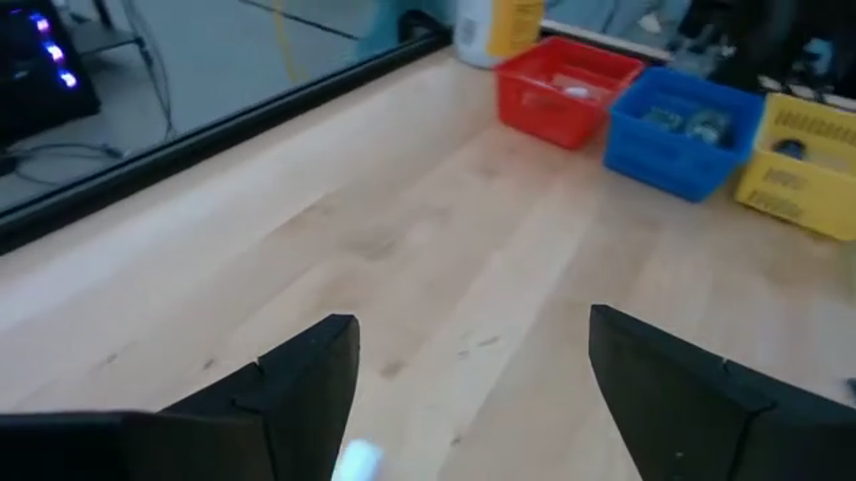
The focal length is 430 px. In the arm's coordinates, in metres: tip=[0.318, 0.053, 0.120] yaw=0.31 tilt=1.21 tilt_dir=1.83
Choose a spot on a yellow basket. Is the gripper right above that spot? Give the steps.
Yellow basket: at (800, 191)
Where the gripper would land: below the picture
Offset right in the picture ≈ 0.299 m
Offset up in the picture ≈ 0.222 m
Picture right, in the arm's axes = (cos(yaw), sin(yaw)) = (cos(0.31), sin(0.31)) = (0.952, 0.305)
Picture up, in the arm's axes = (-sin(yaw), cos(yaw)) = (-0.305, 0.952)
Move = offset right × picture right + offset up × picture up = 0.299 × (0.952, 0.305) + 0.222 × (-0.305, 0.952) = (0.217, 0.303) m
Goal = tip + move = (0.318, 0.053) + (0.217, 0.303) = (0.535, 0.356) m
Distance to move = √(0.217² + 0.303²) = 0.373 m
Lined up (within 0.02 m)? 0.373 ≥ 0.02, so no
